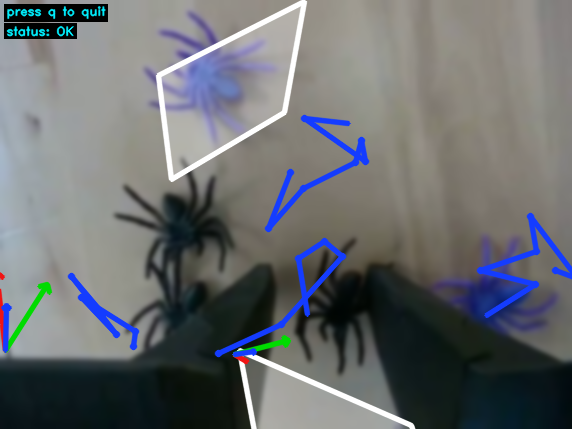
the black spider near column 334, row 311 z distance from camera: 97 mm.
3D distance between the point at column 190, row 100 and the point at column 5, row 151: 52 mm.
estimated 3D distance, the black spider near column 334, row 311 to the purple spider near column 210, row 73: 66 mm.
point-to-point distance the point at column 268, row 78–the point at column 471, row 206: 58 mm.
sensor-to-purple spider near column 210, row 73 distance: 94 mm.
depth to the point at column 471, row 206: 92 mm.
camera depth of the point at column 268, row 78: 93 mm.
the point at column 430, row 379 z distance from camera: 70 mm.
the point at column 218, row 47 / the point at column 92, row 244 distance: 60 mm.
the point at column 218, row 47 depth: 93 mm.
